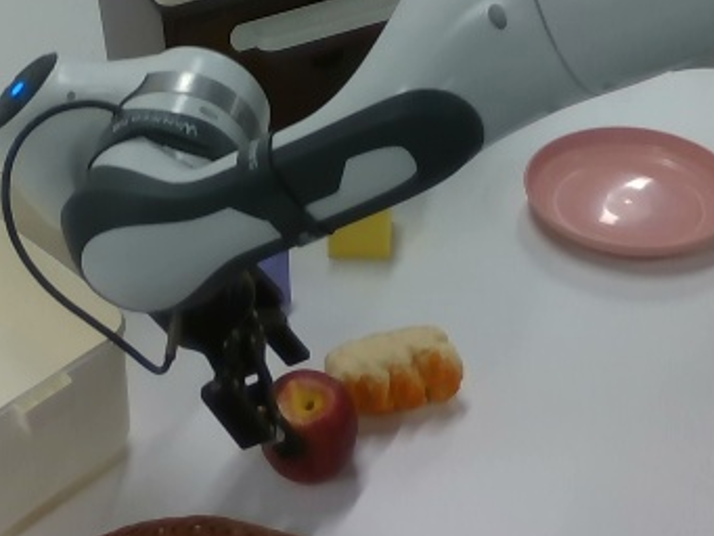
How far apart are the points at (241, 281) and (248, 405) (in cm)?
8.5
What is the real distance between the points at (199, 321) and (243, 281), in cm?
4.4
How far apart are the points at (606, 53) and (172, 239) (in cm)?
24.9
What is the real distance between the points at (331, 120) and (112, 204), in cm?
13.5
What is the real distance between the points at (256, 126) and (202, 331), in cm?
18.0
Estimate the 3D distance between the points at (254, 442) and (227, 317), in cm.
9.2
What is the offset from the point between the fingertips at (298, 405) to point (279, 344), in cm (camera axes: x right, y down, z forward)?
-1.3, -4.2, 2.5
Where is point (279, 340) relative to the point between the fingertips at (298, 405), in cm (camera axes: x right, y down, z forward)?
-1.4, -4.6, 2.3
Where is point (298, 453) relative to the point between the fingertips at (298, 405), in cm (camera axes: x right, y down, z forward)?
-0.3, 2.4, -4.9
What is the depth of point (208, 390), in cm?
88.6
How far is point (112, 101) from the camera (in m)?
0.79
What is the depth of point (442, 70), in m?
0.64
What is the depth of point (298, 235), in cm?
69.4
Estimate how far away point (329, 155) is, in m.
0.66
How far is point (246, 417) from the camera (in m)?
0.89
